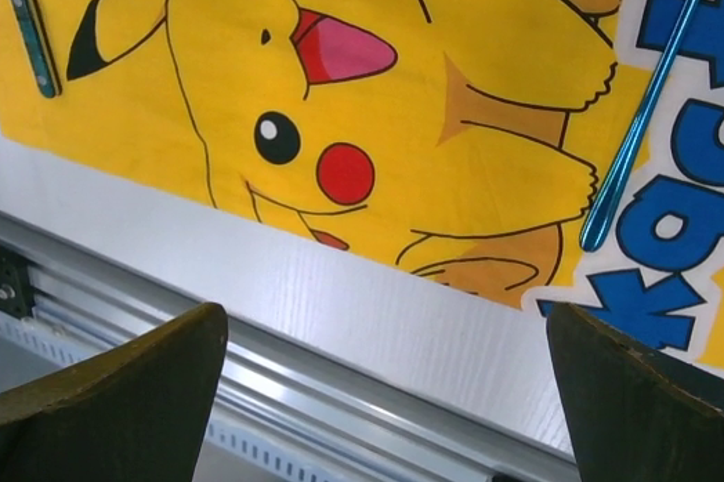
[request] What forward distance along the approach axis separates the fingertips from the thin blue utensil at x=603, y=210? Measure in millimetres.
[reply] ~81 mm
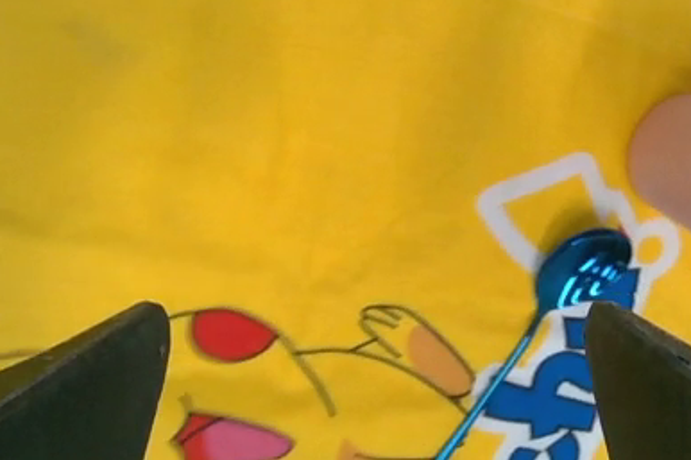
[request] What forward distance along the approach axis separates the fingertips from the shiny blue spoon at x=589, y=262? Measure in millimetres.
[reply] ~125 mm
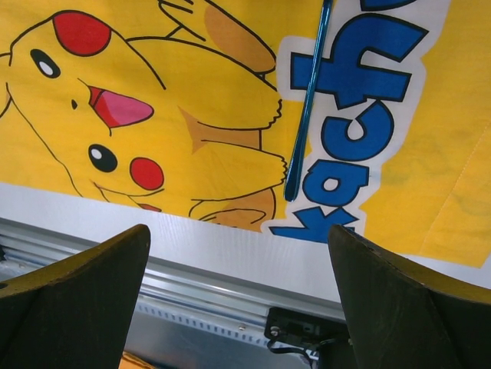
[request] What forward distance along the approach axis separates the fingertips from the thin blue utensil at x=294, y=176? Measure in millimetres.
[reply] ~71 mm
